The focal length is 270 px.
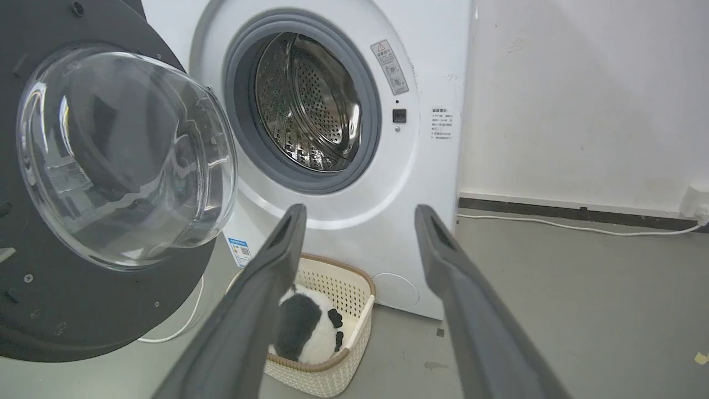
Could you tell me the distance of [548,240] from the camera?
82.2 cm

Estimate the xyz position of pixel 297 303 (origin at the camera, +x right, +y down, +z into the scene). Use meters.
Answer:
(-0.115, 0.225, 0.565)

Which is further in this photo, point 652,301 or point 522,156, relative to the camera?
point 522,156

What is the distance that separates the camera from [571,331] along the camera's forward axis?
0.571 metres

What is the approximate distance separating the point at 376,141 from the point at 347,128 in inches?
16.78

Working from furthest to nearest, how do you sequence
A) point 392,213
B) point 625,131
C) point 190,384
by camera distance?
point 625,131
point 392,213
point 190,384

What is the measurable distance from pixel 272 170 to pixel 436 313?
48.7cm

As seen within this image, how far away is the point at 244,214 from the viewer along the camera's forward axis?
686 millimetres

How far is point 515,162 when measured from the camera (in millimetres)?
871

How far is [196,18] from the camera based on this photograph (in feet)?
1.565

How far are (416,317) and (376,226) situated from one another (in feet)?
0.913

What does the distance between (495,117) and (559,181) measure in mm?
293

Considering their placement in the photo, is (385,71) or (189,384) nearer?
(189,384)

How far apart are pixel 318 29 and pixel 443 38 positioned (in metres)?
0.192

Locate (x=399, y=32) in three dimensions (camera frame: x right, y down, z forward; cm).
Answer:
(6.3, -22.0, 36.3)

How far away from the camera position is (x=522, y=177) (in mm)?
885

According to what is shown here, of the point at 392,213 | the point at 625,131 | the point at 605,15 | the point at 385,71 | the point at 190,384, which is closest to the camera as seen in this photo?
the point at 190,384

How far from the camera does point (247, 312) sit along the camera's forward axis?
6.6cm

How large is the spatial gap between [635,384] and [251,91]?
957mm

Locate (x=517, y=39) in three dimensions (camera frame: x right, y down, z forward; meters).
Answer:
(0.448, -0.428, 0.722)

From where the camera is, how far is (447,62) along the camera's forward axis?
35.6cm

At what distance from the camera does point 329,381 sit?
1.505 ft

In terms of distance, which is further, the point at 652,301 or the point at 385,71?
the point at 652,301
